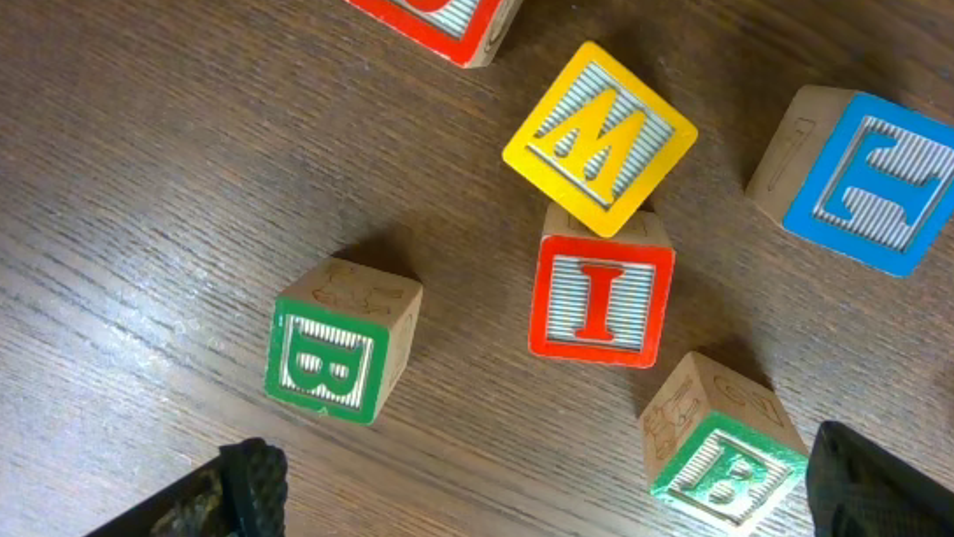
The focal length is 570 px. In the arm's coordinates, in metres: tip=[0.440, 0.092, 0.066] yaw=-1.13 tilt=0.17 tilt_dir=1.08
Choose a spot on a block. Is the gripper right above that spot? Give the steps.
Block: at (868, 171)
Spot straight below the gripper: (543, 353)
Gap right in the image ~ 0.066 m
Gap up in the image ~ 0.045 m
Image right, in the arm's axes = (cos(yaw), sin(yaw)) = (cos(-1.13), sin(-1.13)) = (0.427, -0.904)
Image up, in the arm's axes = (-sin(yaw), cos(yaw)) = (0.904, 0.427)
Move = gap right * image right + gap up * image up = 0.066 * (0.427, -0.904) + 0.045 * (0.904, 0.427) = (0.069, -0.040) m
Target = tip + move = (0.440, 0.092) + (0.069, -0.040) = (0.509, 0.052) m
Length of the move = sqrt(0.069**2 + (-0.040)**2) = 0.080 m
Lined up (within 0.02 m)? 0.080 >= 0.02, so no
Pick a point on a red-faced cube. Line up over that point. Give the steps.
Red-faced cube: at (604, 276)
Spot straight below the gripper: (543, 353)
Gap right in the image ~ 0.013 m
Gap up in the image ~ 0.020 m
Image right, in the arm's axes = (cos(yaw), sin(yaw)) = (cos(-1.13), sin(-1.13)) = (0.427, -0.904)
Image up, in the arm's axes = (-sin(yaw), cos(yaw)) = (0.904, 0.427)
Move = gap right * image right + gap up * image up = 0.013 * (0.427, -0.904) + 0.020 * (0.904, 0.427) = (0.024, -0.003) m
Target = tip + move = (0.440, 0.092) + (0.024, -0.003) = (0.464, 0.089) m
Length of the move = sqrt(0.024**2 + (-0.003)**2) = 0.024 m
Lined up to begin with (within 0.02 m)? 0.024 >= 0.02, so no
